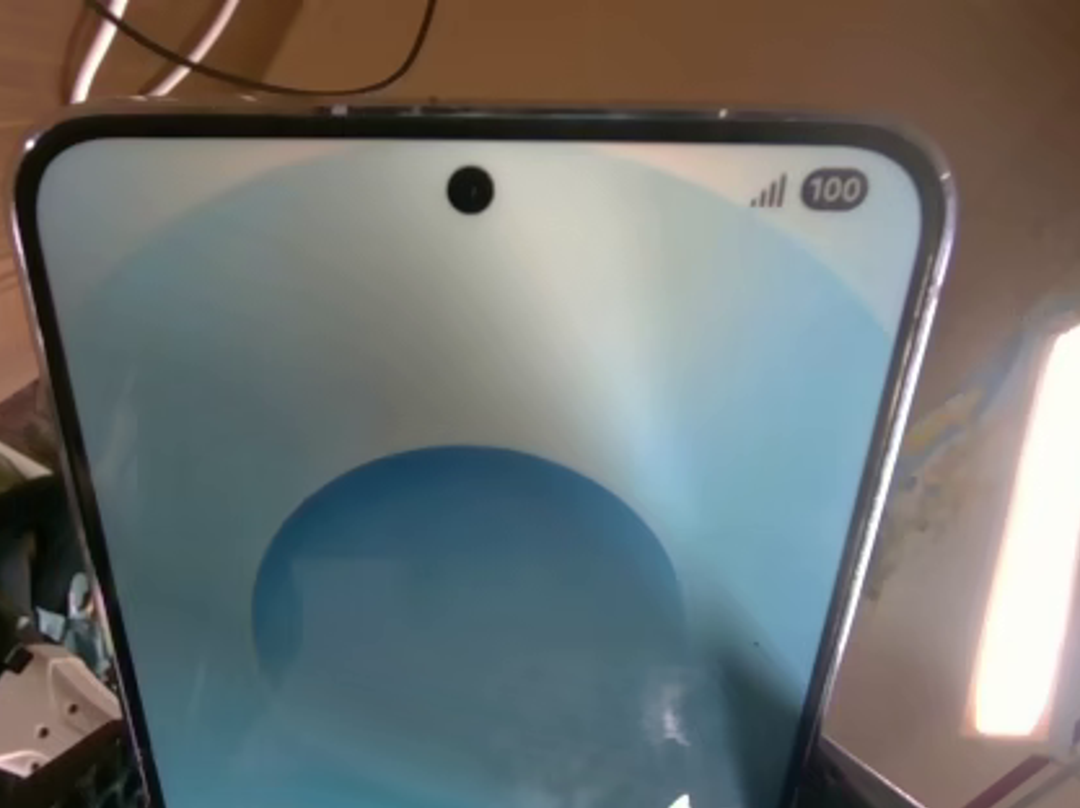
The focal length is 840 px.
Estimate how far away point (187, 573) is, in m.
0.077
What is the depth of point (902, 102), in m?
0.793
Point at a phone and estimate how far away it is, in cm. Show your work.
Position in the image: (483, 358)
Edges: (81, 519), (874, 519)
Span in pixels = 874 - 81 = 793 px
Real span ≈ 7.0 cm
Depth = focal length * real span / span in pixels = 840 * 7.0 / 793 = 7.4 cm
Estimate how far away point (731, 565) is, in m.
0.076
